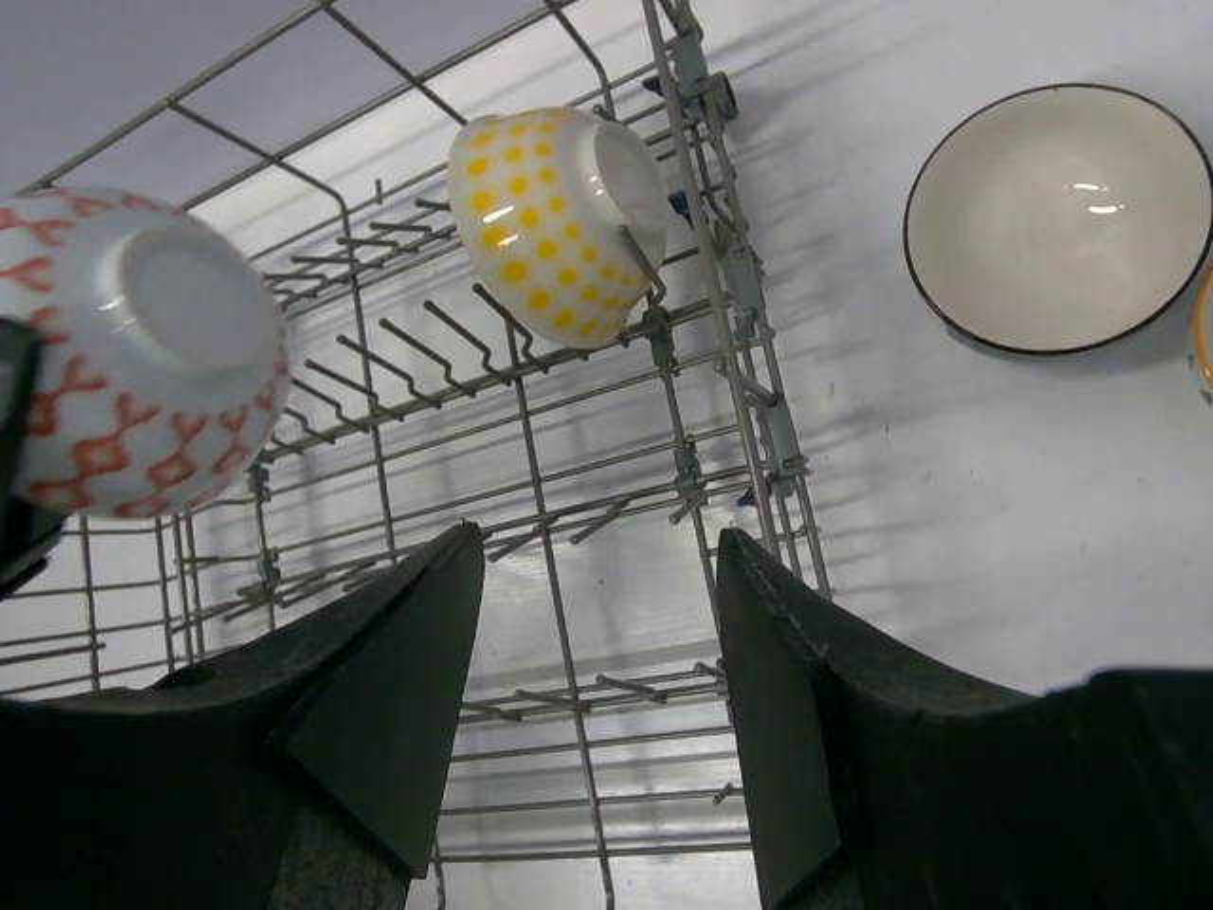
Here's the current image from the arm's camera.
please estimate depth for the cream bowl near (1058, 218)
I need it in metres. 0.340 metres
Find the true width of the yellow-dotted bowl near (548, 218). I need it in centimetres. 9.2 centimetres
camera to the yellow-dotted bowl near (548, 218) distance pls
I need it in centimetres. 31.0 centimetres
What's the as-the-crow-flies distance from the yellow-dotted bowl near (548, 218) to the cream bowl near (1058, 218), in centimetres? 23.4 centimetres
